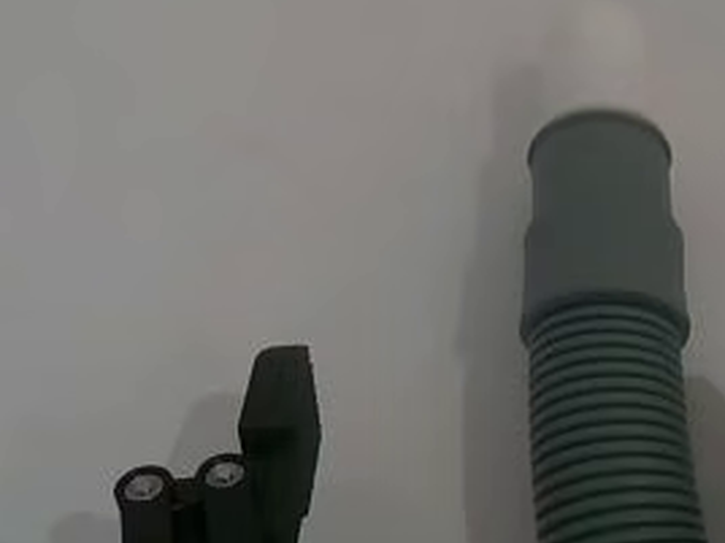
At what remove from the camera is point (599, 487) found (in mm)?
141

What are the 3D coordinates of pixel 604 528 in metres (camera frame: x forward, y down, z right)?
(0.138, 0.034, 0.032)

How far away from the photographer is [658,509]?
138mm

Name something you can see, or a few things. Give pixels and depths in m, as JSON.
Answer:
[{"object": "shorter hose", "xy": [615, 444], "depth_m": 0.142}]

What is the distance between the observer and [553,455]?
145 mm

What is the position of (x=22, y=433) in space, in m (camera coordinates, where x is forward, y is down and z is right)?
(0.190, 0.028, -0.057)

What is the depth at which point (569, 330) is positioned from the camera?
152 mm

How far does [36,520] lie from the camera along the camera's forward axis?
0.598 ft

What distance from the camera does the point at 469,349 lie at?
181 millimetres

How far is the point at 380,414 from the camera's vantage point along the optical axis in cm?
17.6

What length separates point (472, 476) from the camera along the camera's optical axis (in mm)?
167
